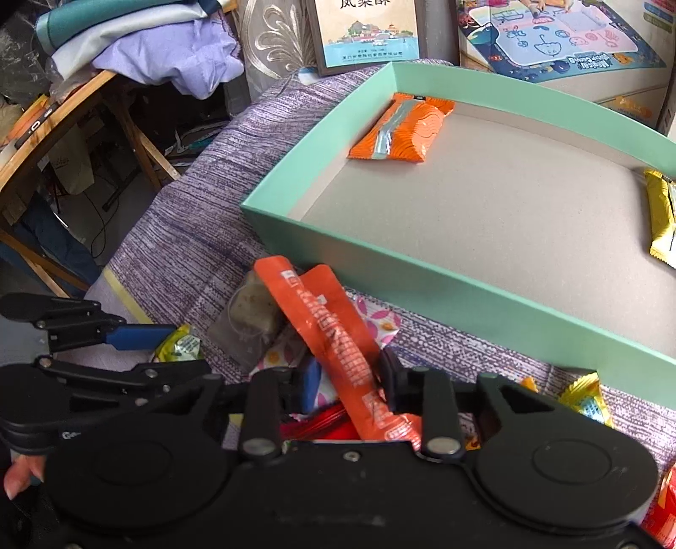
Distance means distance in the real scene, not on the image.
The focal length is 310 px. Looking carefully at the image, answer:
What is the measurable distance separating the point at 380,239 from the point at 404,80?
7.98 inches

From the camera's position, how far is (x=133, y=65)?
0.787 ft

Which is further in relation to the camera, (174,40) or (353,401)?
(174,40)

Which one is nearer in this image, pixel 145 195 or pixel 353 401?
pixel 353 401

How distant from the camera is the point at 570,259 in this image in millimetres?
182

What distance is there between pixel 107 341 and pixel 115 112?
611 mm

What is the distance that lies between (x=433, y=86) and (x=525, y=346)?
0.27 m

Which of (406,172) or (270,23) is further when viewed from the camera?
(270,23)

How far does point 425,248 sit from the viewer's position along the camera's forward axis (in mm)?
212

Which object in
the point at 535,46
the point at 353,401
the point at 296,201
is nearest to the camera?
the point at 353,401

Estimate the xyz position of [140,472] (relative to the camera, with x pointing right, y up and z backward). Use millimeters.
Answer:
(-39, -36, -40)

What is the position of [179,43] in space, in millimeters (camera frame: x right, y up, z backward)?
(-196, 270, -244)

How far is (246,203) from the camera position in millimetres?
191

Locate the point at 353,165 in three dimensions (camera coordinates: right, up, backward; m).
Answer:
(0.003, 0.102, -0.271)

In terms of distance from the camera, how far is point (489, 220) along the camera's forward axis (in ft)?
0.69

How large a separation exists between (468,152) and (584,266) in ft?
0.47

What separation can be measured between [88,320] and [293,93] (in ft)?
1.14

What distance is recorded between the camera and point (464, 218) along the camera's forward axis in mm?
217

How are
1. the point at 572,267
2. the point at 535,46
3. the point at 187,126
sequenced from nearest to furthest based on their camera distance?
the point at 572,267 → the point at 535,46 → the point at 187,126

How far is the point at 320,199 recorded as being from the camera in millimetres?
258

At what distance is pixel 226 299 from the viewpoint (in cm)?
22.5

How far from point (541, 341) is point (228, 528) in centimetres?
15.7

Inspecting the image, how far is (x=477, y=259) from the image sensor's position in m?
0.20
